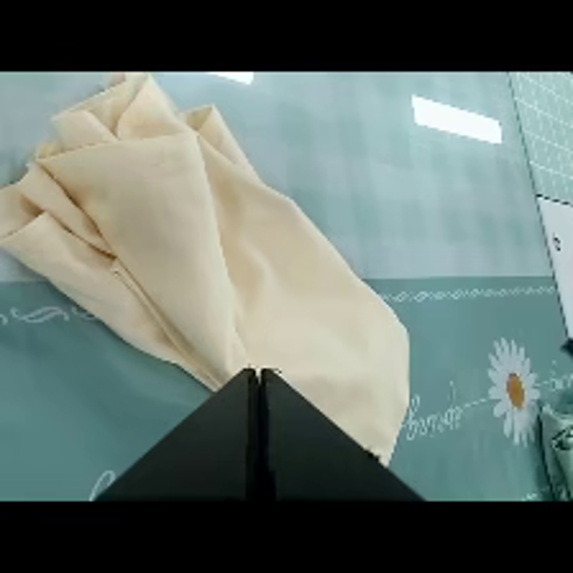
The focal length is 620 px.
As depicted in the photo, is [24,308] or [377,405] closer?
[24,308]

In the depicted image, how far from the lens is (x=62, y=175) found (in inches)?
14.36

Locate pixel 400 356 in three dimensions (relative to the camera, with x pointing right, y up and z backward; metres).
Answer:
(0.119, -0.054, -0.550)

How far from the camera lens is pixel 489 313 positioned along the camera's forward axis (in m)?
0.692

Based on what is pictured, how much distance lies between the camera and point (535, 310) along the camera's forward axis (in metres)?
0.776

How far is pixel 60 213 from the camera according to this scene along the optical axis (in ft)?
1.187

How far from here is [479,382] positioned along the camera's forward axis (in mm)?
645

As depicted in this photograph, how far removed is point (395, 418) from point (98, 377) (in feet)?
0.902

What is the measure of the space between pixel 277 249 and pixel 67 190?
0.563 feet

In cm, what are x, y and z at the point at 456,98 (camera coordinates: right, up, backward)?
(23.2, 24.3, -75.2)

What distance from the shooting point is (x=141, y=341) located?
0.380 metres

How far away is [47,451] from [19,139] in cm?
17.8

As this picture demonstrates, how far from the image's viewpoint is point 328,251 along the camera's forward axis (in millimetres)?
519

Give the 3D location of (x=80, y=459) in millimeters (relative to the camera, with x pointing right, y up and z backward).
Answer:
(-102, -89, -337)

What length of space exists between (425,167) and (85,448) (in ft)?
1.568

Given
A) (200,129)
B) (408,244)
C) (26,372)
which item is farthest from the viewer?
(408,244)

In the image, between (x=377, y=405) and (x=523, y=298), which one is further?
(x=523, y=298)

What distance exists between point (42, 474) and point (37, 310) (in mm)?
88

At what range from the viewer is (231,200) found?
45.8 cm

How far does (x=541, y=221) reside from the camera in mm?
847

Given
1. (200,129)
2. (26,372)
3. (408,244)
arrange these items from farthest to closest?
1. (408,244)
2. (200,129)
3. (26,372)

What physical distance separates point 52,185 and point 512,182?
2.101 ft
